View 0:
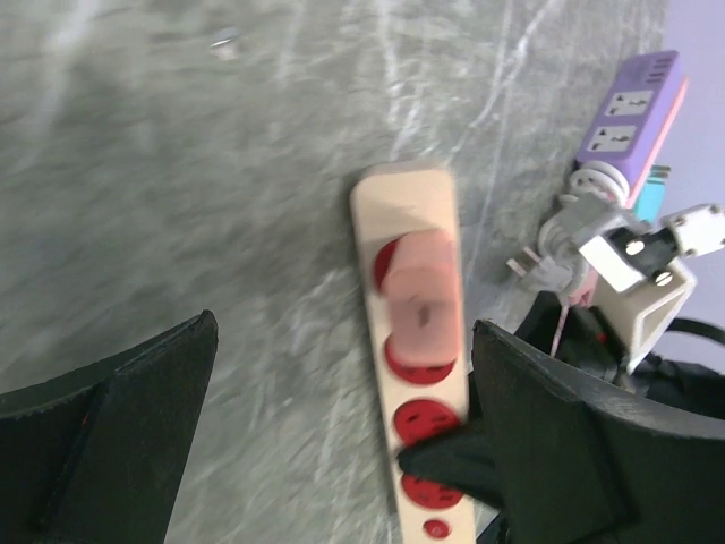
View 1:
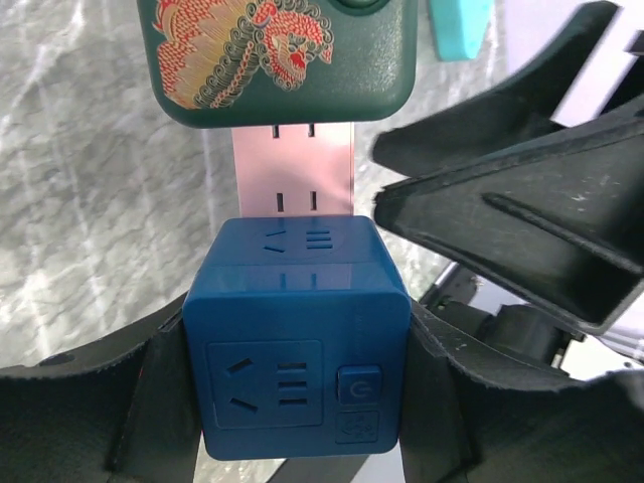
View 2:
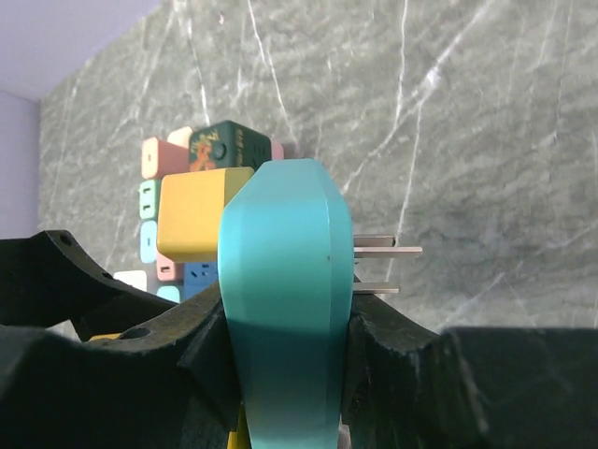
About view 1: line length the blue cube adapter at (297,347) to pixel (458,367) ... 1.8 inches.
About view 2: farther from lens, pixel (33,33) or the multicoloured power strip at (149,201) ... Pixel (33,33).
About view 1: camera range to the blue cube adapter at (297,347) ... 4.0 inches.
